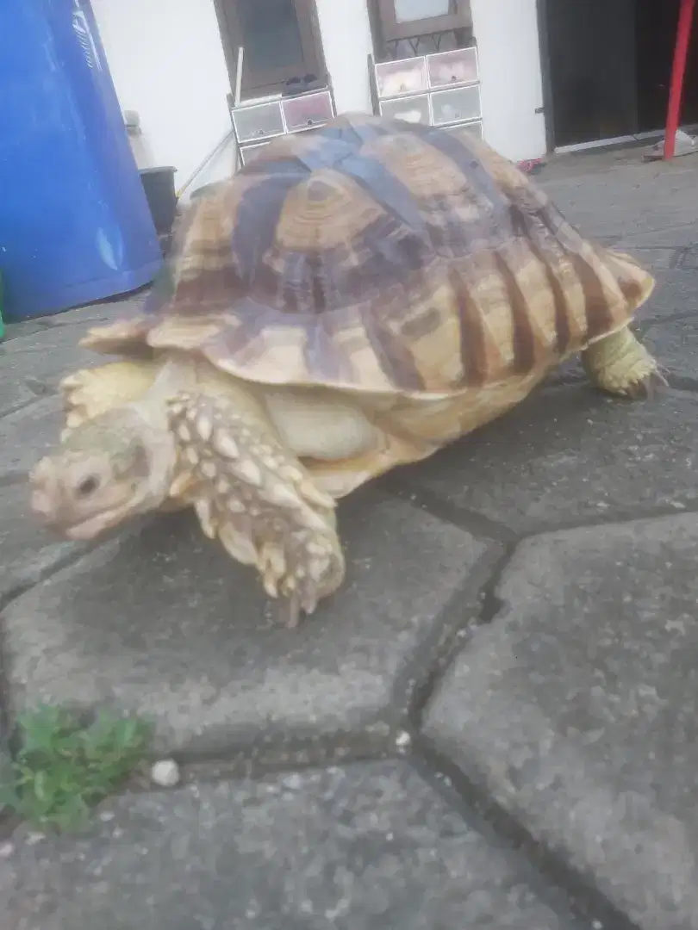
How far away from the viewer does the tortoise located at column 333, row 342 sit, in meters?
about 0.649 meters

